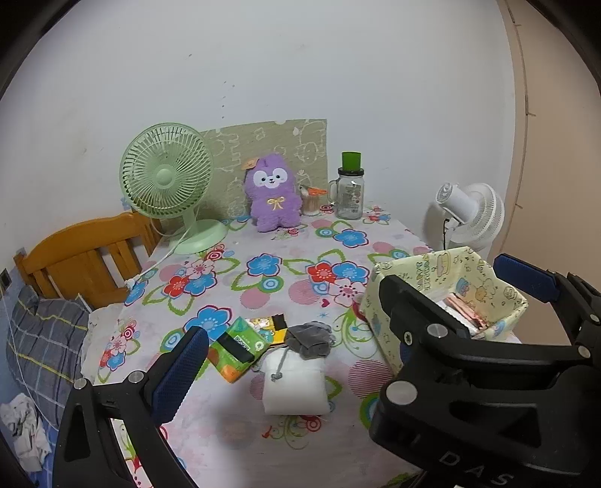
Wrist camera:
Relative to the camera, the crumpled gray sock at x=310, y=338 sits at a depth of 10.4 inches.
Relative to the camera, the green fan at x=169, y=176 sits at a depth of 15.2 inches.
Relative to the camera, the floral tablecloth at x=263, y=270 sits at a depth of 18.1 inches.
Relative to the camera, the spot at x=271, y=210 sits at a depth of 22.7 inches.
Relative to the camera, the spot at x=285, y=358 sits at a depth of 10.5 inches.
